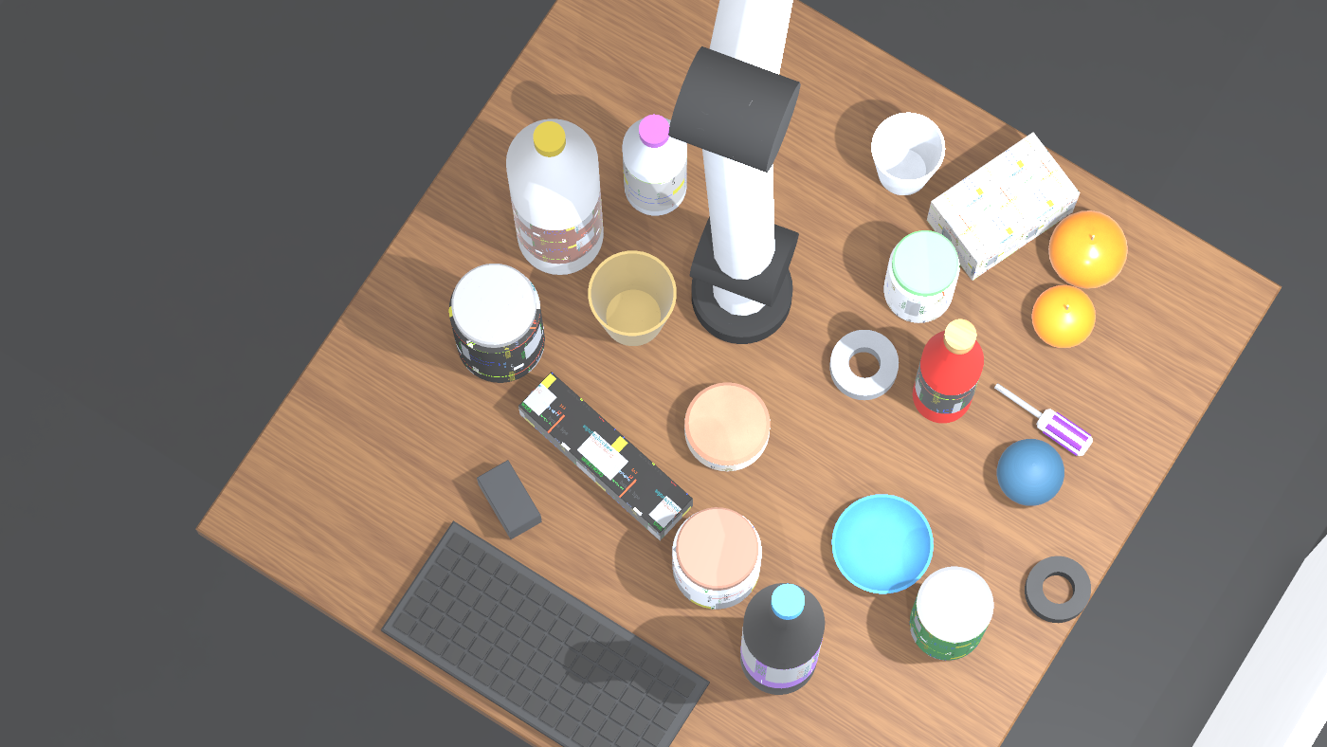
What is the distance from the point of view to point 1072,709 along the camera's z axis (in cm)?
426.9

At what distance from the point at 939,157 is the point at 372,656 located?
121.5 cm

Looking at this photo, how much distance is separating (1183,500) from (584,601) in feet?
3.933

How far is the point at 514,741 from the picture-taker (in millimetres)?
4262

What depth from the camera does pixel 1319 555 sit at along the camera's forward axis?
159.85 inches

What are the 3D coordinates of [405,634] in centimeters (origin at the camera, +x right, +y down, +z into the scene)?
(-25.4, 25.7, 337.0)

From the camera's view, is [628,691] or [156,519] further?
[156,519]

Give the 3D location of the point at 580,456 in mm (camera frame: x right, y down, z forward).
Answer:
(-82, 82, 3389)

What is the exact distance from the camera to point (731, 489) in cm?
341.9

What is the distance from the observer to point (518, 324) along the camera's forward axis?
3315 millimetres

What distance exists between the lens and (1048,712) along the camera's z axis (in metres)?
4.269

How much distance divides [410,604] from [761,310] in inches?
17.94

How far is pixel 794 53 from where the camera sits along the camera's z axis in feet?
11.594

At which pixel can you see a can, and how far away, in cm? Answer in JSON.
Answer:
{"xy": [727, 427], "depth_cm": 339.9}

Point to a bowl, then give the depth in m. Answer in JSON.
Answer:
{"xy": [882, 543], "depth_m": 3.401}

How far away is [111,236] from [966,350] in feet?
5.164

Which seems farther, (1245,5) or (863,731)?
(1245,5)

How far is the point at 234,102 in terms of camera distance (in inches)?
176.09
